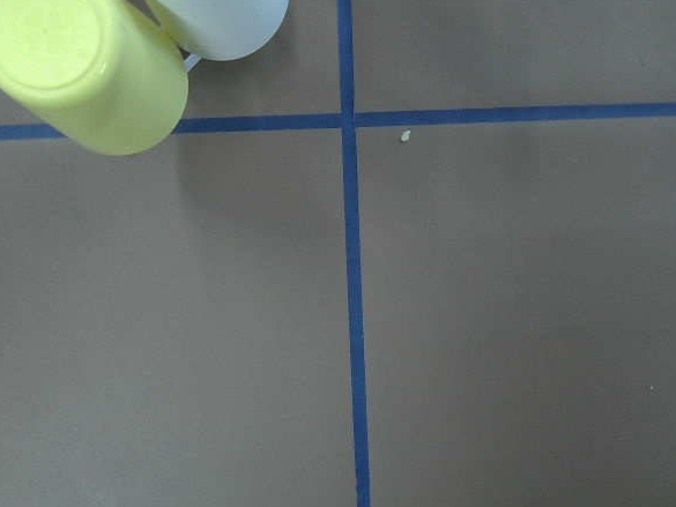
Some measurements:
Tell me the distance from the viewpoint to pixel <36, 82>. -> 208 millimeters.
What's the distance from my viewpoint to pixel <221, 416>? -> 378 millimeters.
Any idea how far pixel <221, 416> is from pixel <437, 35>? -> 304 millimeters.
Give me the range from the camera to pixel <437, 35>. -> 370 millimeters.
What is the distance between the camera and pixel <173, 448>? -> 378 millimeters.
